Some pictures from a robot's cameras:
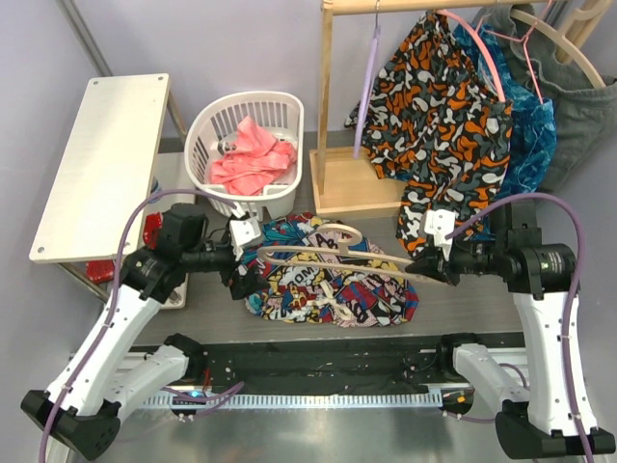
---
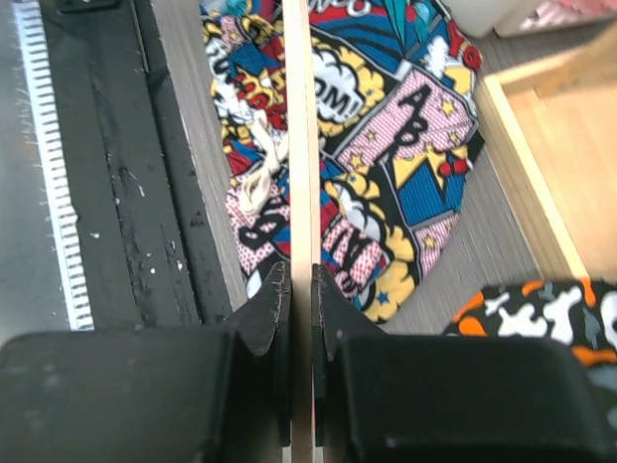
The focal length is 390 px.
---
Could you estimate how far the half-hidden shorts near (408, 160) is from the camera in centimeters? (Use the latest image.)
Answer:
42.2 cm
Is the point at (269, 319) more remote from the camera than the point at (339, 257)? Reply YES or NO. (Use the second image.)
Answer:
NO
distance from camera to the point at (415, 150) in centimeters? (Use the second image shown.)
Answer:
42.1 cm
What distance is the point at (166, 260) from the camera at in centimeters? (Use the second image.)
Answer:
41.9 cm
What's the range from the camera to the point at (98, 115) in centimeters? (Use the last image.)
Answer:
43.7 cm
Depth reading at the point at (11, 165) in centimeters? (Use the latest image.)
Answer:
41.9 cm
